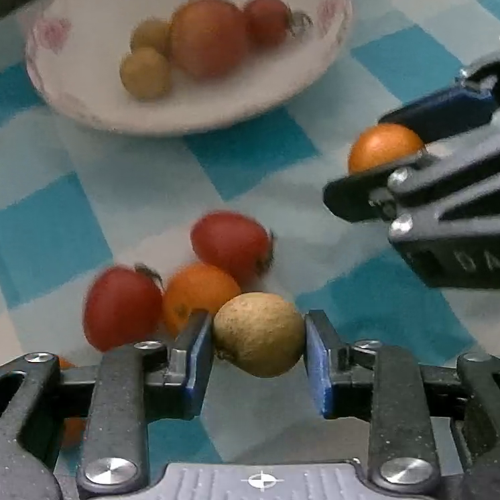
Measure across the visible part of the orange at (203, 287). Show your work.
Physical size ≈ 2.8 cm
Endpoints: (162, 309), (228, 274)
Apparent size = √((228 - 162)² + (309 - 274)²) = 75 px
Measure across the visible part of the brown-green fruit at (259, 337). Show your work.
Physical size ≈ 2.5 cm
Endpoints: (259, 292), (259, 377)
Apparent size = 377 - 292 = 85 px
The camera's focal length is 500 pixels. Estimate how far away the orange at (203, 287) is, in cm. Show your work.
Distance from the camera = focal length × physical size / apparent size = 500 × 2.8 / 75 = 18.7 cm
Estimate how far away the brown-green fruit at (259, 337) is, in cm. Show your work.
Distance from the camera = focal length × physical size / apparent size = 500 × 2.5 / 85 = 14.7 cm
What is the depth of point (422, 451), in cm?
6.5
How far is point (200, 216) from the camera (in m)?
0.205
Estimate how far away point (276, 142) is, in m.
0.244
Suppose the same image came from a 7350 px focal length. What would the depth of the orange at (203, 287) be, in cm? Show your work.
Distance from the camera = focal length × physical size / apparent size = 7350 × 2.8 / 75 = 274.4 cm
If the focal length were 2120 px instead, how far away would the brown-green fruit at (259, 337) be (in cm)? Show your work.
Distance from the camera = focal length × physical size / apparent size = 2120 × 2.5 / 85 = 62.4 cm
